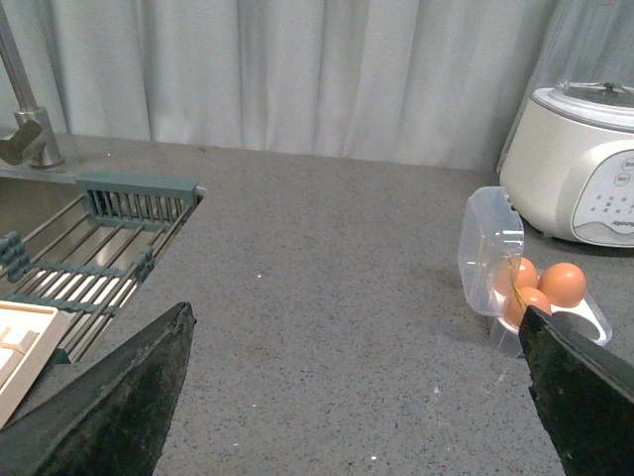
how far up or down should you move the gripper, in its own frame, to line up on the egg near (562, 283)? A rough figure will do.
Move the gripper 0.16 meters down.

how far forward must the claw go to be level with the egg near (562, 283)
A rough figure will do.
It's 0.24 meters.

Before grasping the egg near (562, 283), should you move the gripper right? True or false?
True.

